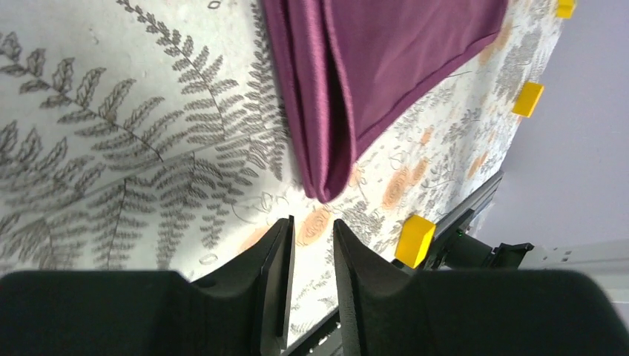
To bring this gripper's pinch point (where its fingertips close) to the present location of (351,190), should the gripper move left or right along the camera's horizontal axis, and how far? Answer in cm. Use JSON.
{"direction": "right", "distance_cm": 2.6}

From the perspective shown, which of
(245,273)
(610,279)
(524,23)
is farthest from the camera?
(524,23)

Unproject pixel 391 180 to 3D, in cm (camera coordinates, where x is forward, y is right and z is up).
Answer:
(26.3, 6.2, 0.1)

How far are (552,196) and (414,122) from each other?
61.5 centimetres

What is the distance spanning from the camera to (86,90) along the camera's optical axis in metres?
0.084

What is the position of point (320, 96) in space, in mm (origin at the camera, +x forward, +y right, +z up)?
(129, 2, 34)

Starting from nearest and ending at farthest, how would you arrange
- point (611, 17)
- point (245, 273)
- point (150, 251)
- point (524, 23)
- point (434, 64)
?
point (245, 273)
point (150, 251)
point (434, 64)
point (524, 23)
point (611, 17)

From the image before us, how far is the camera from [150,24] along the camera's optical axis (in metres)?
0.089

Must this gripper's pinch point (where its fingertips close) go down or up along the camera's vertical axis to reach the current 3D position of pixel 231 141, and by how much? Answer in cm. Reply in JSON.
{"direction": "up", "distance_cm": 3.5}

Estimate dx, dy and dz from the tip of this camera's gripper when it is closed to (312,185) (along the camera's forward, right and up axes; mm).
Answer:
(17, 0, 17)

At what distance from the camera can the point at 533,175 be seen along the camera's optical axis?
692 mm

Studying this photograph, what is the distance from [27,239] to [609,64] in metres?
0.793

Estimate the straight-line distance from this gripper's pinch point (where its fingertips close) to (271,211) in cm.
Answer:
2.6

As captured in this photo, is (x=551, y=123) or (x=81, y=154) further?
(x=551, y=123)

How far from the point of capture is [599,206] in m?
0.629

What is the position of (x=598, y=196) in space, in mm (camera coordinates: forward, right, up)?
(626, 560, -29)

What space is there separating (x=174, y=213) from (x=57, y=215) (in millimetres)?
36

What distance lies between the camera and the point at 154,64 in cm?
9.4

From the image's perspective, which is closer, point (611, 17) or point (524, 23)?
point (524, 23)

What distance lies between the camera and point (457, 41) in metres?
0.235

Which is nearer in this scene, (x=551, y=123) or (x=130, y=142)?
(x=130, y=142)

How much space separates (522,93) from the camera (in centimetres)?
49.7

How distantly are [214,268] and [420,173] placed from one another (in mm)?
224

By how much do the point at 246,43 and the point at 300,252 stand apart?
13.1 centimetres

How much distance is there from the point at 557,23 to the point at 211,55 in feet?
1.955

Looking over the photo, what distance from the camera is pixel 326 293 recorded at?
26.3 centimetres

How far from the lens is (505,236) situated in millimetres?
774
